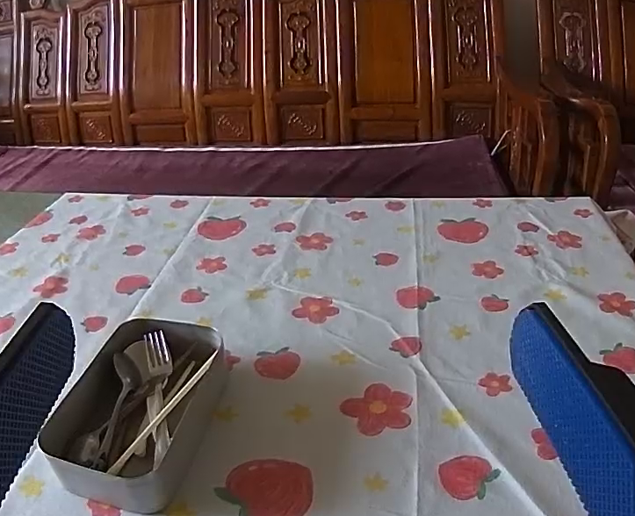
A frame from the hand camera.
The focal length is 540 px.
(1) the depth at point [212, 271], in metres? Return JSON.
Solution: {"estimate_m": 0.757}
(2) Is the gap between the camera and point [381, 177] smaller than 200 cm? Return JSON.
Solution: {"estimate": true}
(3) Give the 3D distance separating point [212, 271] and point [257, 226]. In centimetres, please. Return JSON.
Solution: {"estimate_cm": 14.6}
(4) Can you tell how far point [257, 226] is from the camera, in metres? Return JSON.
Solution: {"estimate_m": 0.874}
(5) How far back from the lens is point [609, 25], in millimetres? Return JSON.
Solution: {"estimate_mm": 1298}
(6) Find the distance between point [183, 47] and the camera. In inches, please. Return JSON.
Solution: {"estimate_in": 60.6}
